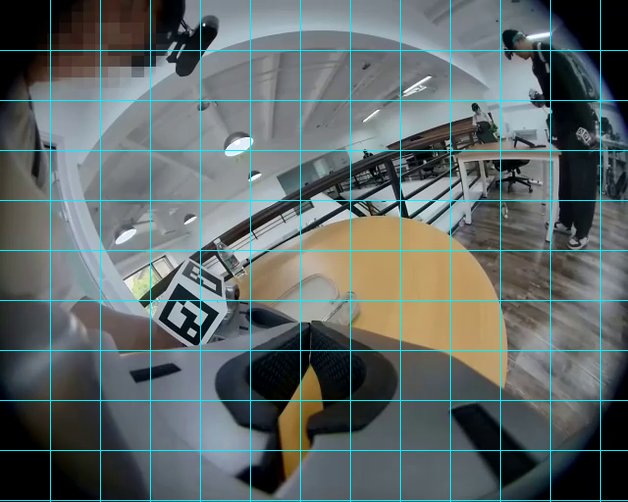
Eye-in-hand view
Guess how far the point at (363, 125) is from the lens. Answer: 5.94 m
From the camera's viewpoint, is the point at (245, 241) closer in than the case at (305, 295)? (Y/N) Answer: N
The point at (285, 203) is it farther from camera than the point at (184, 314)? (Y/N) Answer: Y
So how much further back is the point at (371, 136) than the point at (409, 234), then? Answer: 5.88 m
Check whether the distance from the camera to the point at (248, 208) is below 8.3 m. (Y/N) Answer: Y
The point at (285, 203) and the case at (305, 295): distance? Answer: 0.67 m
